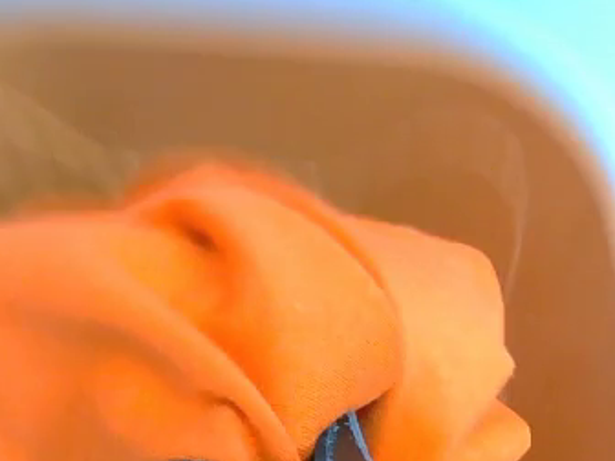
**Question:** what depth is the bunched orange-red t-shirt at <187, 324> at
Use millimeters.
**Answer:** 110 mm

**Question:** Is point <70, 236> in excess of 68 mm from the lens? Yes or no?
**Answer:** yes

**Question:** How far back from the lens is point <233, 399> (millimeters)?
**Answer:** 103 mm

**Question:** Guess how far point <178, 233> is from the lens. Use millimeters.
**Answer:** 125 mm

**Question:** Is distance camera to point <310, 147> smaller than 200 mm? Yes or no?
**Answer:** no

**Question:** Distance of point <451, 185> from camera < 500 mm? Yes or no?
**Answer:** yes

